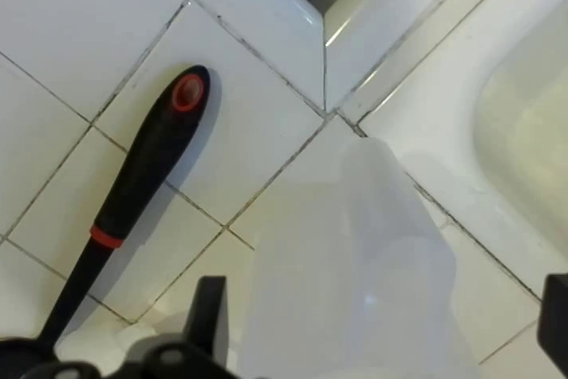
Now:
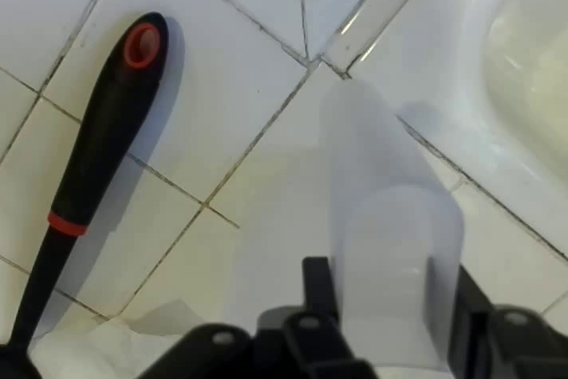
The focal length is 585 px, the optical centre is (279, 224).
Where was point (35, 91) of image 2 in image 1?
[88, 121]
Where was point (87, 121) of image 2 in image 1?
[133, 151]
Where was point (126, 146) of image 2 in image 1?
[165, 174]
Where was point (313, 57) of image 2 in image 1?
[329, 110]
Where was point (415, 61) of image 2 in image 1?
[415, 119]
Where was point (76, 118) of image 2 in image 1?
[123, 148]
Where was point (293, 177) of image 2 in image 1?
[304, 209]
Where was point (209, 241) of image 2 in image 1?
[226, 259]
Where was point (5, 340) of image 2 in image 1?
[35, 335]
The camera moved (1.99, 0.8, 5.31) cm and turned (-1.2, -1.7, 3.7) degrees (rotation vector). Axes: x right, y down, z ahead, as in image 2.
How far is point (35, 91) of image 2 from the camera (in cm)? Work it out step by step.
In image 1: (88, 121)
Lens distortion: small
With the camera's turn undone = (88, 121) rotated by (1.2, 1.7, -3.7) degrees = (100, 121)
Disparity in x = 100 - 35 = 65 px
Pixels from centre = 100 - 279 = -179 px
Depth = (focal length * move right - pixels from centre * move ahead) / disparity = (585 * 1.99 - (-179) * 5.31) / 65 = (1164.15 - (-950.49)) / 65 = 2114.64 / 65 = 32.5 cm
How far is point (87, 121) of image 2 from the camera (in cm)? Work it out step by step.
In image 1: (133, 151)
Lens distortion: small
With the camera's turn undone = (133, 151) rotated by (1.2, 1.7, -3.7) degrees = (146, 148)
Disparity in x = 146 - 87 = 59 px
Pixels from centre = 146 - 279 = -133 px
Depth = (focal length * move right - pixels from centre * move ahead) / disparity = (585 * 1.99 - (-133) * 5.31) / 59 = (1164.15 - (-706.23)) / 59 = 1870.38 / 59 = 31.7 cm
